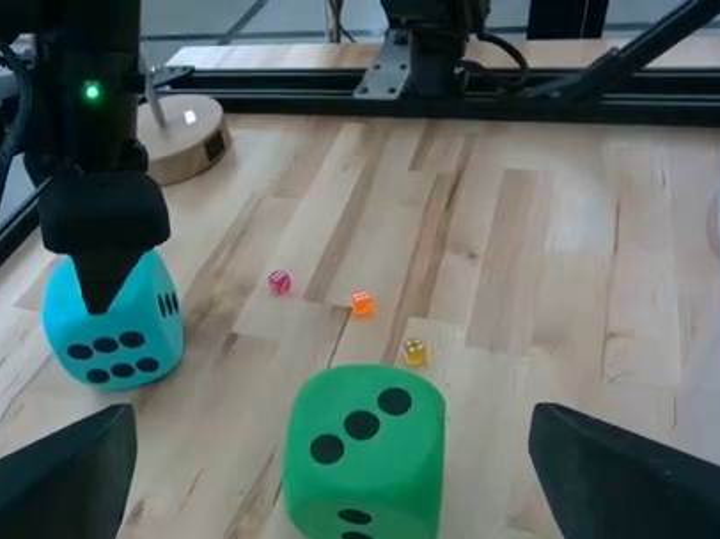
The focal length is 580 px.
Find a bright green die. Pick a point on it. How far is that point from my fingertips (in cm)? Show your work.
Where the fingertips would meet: pixel (338, 424), depth ≈ 11.0 cm
Bright green die: pixel (364, 453), depth ≈ 27.6 cm
Forward = object depth − fingertip depth = 27.6 − 11.0 = 16.6 cm
Right of the fingertips ≈ 2.8 cm
Down from the fingertips ≈ 4.3 cm
Straight-line distance = √(forward² + right² + down²) = √(16.6² + 2.8² + 4.3²) = 17.4 cm
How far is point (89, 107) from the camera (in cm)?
30.7
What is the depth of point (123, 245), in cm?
29.5
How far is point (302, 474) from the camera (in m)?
0.279
